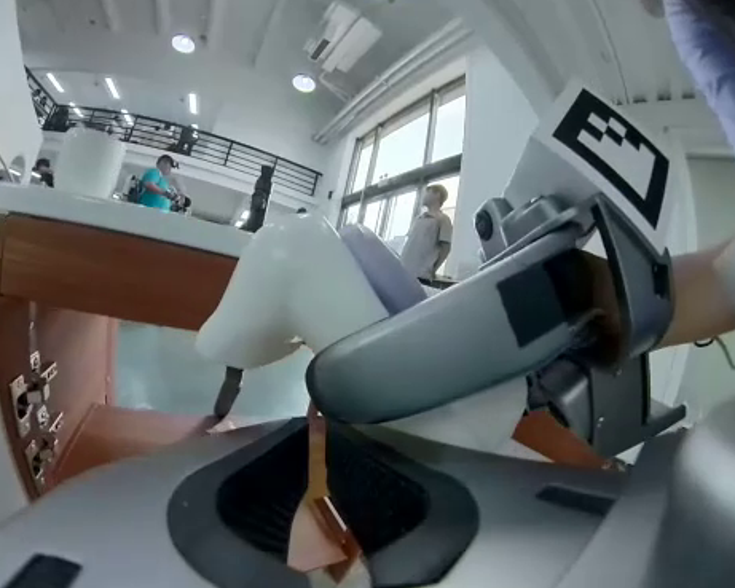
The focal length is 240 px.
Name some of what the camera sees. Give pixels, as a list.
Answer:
- dish (279, 294)

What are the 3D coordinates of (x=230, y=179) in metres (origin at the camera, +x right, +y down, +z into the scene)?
(-3.190, -2.848, 4.902)

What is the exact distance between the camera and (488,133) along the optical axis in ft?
8.57

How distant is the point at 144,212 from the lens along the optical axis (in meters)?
0.13

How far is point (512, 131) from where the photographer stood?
236.7 cm

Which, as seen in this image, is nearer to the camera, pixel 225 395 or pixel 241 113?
pixel 225 395

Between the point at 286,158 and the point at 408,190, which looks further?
the point at 286,158

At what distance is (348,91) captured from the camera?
4733 mm

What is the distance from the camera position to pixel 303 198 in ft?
19.89

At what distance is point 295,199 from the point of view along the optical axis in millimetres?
5950

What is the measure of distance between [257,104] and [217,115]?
1051 millimetres

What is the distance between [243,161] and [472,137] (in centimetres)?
508.7

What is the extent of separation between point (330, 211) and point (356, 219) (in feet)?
2.94

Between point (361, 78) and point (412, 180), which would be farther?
point (361, 78)

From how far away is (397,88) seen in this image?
4.06 meters

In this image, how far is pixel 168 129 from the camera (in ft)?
12.90

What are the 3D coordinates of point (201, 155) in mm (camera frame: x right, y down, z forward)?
(-3821, -3452, 4486)

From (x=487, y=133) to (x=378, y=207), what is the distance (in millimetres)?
2377
